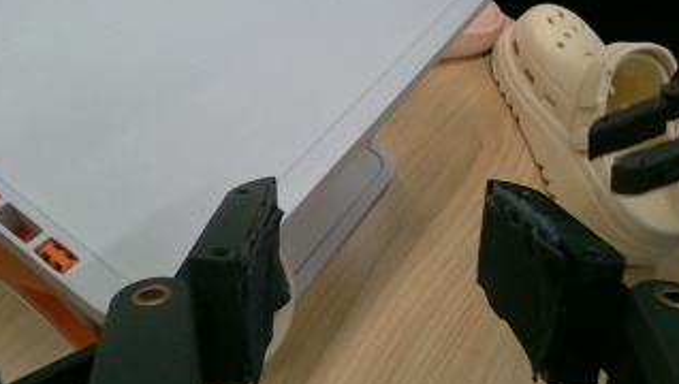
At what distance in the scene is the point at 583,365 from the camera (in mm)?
77

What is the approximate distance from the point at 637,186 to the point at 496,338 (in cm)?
14.1

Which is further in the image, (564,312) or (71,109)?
(71,109)

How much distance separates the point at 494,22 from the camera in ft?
1.551

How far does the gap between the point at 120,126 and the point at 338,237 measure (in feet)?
0.654

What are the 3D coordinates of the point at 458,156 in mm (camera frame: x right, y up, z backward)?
(101, 30, -399)

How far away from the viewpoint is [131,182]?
0.126 meters

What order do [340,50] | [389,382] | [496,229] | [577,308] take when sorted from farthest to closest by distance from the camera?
[389,382], [340,50], [496,229], [577,308]

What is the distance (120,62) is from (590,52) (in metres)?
0.392

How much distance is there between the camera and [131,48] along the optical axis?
0.152 metres

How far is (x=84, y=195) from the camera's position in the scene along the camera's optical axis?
4.75 inches

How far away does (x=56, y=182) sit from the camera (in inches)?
4.76

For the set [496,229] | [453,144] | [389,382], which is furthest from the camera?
[453,144]

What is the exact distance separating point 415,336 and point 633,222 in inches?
7.21

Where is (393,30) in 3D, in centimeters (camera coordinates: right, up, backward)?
(2.2, 6.5, -18.9)

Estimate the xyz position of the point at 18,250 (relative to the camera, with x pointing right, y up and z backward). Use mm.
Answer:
(-78, -14, -110)

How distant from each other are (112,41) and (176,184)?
2.35 inches

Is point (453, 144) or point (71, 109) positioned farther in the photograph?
point (453, 144)

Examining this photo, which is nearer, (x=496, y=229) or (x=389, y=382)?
(x=496, y=229)

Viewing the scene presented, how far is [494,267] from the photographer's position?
0.099 m

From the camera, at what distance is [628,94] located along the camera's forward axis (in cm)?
40.9

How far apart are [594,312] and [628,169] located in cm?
17.7

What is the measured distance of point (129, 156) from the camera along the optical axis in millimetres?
131
